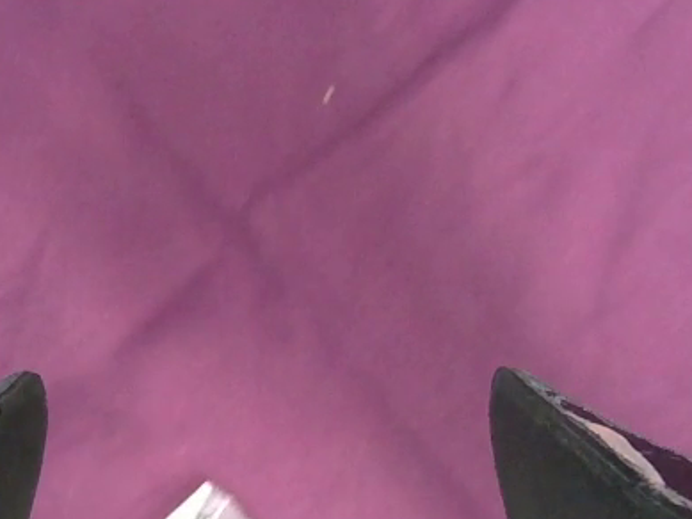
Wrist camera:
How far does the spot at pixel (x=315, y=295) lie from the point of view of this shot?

around 28 cm

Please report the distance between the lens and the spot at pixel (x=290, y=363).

around 28 cm

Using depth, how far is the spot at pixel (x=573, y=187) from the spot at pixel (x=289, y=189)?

around 10 cm

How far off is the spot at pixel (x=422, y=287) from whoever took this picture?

around 28 cm

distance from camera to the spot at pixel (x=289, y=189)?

around 27 cm

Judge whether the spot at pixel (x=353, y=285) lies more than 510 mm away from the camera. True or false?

false

